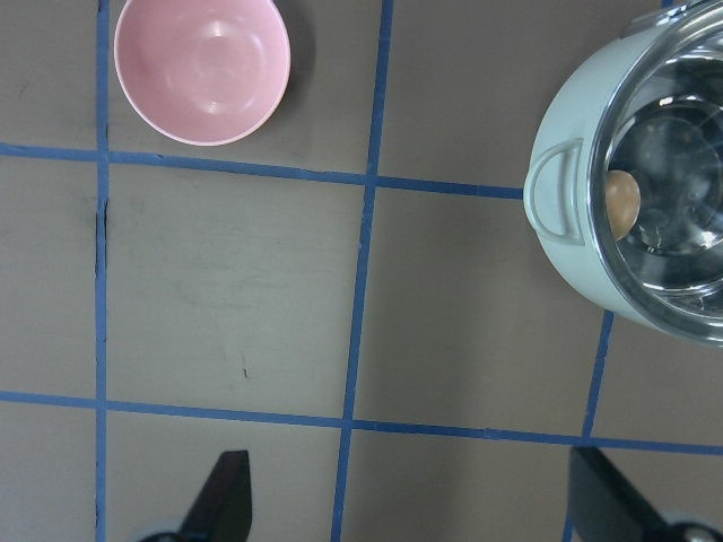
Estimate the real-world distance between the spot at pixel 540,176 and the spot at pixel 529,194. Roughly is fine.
About 3 cm.

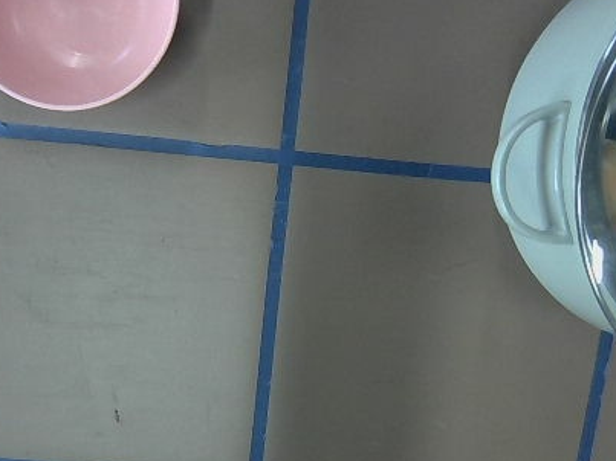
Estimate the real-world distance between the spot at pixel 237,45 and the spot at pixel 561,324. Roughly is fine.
About 30 cm.

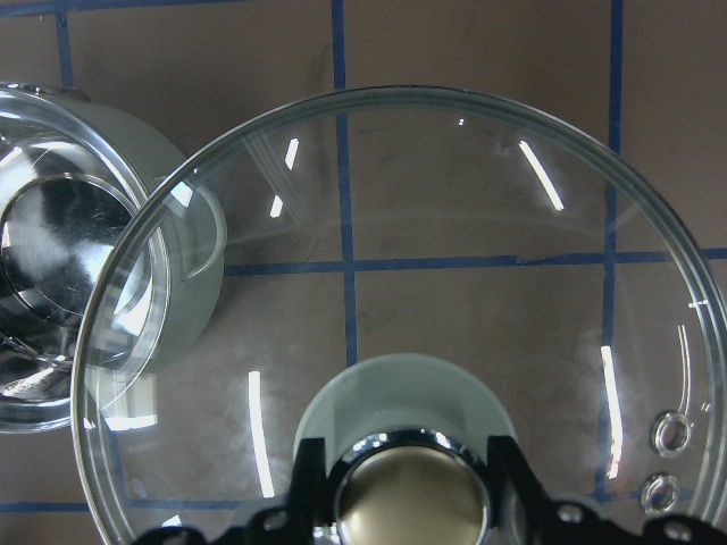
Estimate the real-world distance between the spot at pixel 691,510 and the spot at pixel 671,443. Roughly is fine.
About 3 cm.

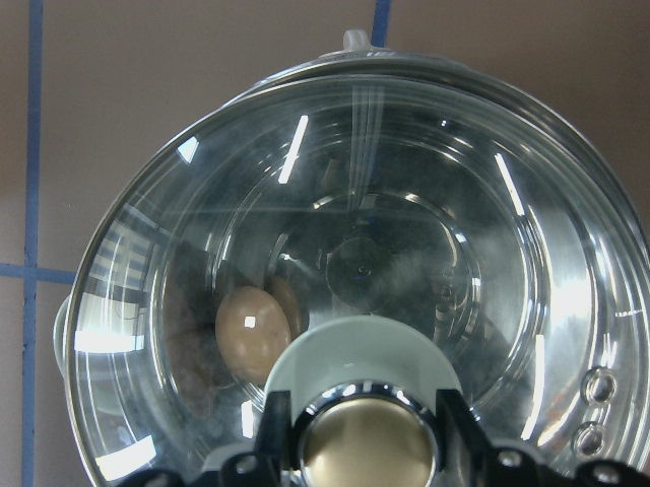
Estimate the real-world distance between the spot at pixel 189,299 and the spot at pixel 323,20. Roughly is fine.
About 20 cm.

